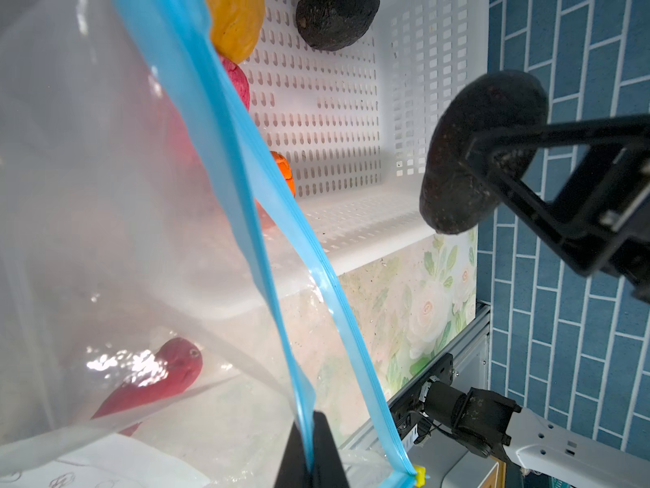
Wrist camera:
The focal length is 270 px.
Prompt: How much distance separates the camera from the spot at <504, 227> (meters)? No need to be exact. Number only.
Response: 0.66

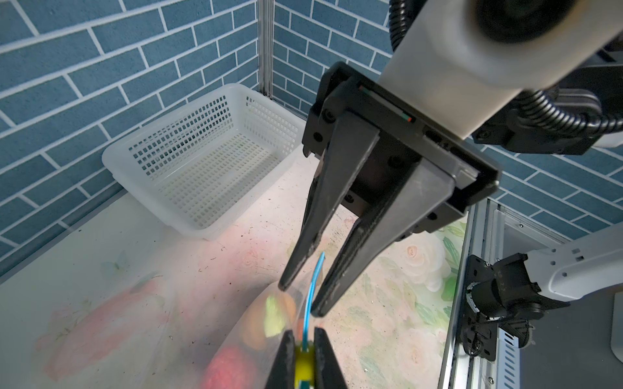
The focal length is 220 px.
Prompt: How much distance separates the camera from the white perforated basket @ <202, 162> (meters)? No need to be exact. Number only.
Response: 0.54

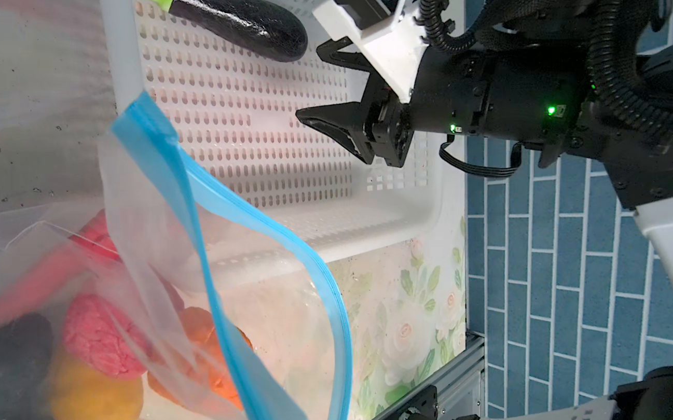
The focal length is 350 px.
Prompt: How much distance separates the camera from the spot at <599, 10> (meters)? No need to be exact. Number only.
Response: 0.21

